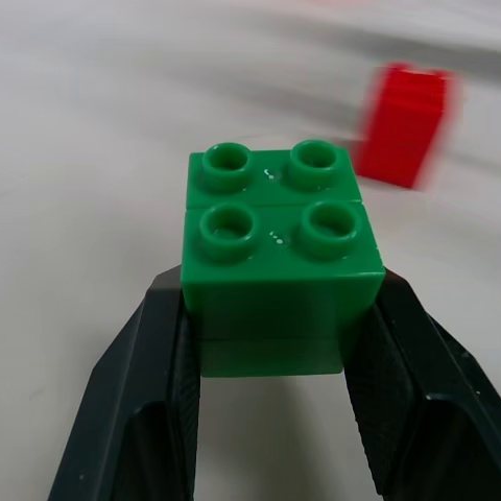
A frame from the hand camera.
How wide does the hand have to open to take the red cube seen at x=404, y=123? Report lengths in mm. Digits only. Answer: 30
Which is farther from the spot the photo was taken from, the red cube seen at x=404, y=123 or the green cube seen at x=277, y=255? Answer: red cube
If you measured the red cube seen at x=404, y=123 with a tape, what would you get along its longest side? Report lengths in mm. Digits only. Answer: 49
